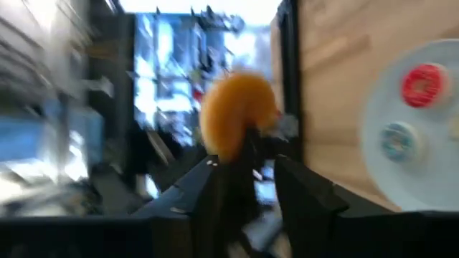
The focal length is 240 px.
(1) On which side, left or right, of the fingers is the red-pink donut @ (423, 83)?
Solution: right
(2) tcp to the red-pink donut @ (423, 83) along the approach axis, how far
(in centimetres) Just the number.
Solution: 15.4
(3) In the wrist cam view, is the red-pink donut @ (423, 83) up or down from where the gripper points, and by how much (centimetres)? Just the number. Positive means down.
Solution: -1.2
